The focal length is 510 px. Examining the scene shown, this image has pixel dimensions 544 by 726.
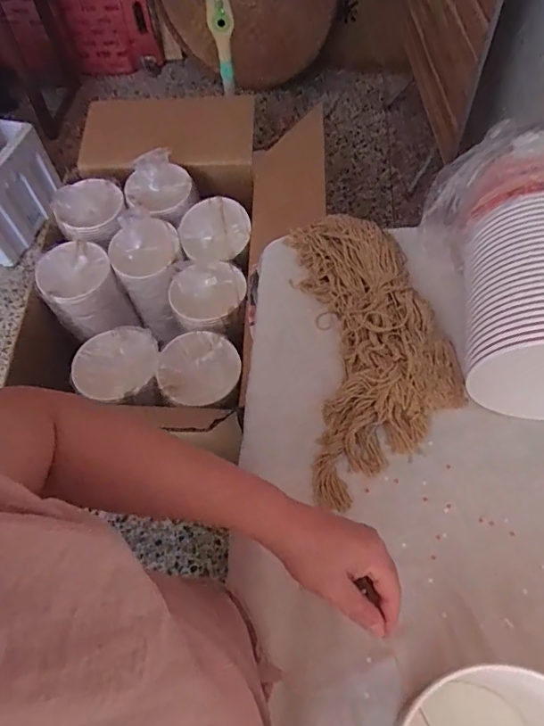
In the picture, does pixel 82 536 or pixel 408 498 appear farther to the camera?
pixel 408 498

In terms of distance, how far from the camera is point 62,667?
7.46 inches

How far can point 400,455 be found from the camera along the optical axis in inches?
22.51

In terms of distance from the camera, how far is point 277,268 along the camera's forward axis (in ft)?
2.362

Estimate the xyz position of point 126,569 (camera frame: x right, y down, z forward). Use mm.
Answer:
(-70, 99, 244)

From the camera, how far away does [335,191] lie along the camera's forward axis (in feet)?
6.267

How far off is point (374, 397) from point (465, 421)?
114 mm

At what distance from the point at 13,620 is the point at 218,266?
3.244ft

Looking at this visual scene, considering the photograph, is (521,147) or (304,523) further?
(521,147)

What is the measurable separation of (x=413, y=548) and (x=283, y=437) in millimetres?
181

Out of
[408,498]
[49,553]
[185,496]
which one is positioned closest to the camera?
[49,553]

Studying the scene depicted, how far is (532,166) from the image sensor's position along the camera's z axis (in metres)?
0.573

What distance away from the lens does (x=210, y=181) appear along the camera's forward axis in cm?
134.2

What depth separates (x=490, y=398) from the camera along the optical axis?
552 millimetres

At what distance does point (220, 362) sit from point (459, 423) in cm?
52.2

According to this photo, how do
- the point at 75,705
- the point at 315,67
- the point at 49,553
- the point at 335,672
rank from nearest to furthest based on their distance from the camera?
1. the point at 75,705
2. the point at 49,553
3. the point at 335,672
4. the point at 315,67

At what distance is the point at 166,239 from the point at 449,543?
931 millimetres

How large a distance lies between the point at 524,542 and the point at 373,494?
6.19 inches

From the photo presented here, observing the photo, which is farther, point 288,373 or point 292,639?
point 288,373

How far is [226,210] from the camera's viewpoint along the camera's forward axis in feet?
3.837

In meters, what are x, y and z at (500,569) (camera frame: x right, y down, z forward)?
(0.230, 0.207, 0.510)

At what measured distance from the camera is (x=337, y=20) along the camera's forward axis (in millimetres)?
2167

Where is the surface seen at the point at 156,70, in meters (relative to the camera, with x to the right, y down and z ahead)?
(-0.575, -1.458, 2.528)
